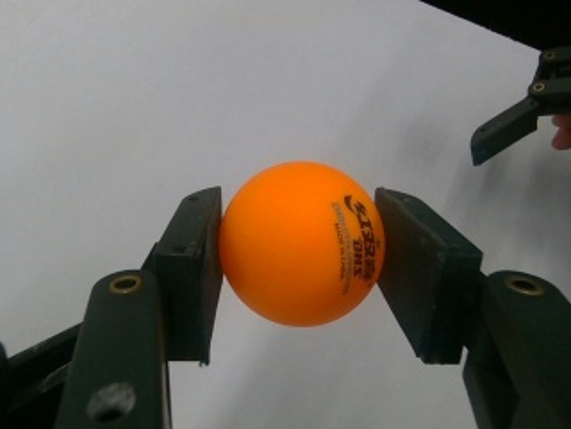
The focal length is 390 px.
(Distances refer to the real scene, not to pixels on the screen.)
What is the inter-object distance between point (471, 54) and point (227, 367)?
0.330m

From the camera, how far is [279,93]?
0.922 feet

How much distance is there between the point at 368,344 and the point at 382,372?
1.5cm

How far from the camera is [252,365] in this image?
0.183m

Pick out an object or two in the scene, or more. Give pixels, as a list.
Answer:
- ball (302, 242)

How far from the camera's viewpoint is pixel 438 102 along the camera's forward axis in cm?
30.8

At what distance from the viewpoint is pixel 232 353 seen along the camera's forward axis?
184 millimetres

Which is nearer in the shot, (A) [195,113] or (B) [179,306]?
(B) [179,306]

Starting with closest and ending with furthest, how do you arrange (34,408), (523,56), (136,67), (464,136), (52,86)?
(34,408), (52,86), (136,67), (464,136), (523,56)

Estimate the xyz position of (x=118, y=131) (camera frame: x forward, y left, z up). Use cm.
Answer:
(23.7, 10.6, 5.3)

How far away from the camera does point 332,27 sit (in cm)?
33.3

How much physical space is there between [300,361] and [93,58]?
0.805ft

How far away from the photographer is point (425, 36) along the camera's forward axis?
1.147ft

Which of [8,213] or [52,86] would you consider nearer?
[8,213]

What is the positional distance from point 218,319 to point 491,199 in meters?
0.198

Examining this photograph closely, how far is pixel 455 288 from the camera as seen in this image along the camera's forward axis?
7.4 cm

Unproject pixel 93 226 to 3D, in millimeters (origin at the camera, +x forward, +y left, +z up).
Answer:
(202, 104, -6)

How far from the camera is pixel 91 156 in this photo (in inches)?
8.82
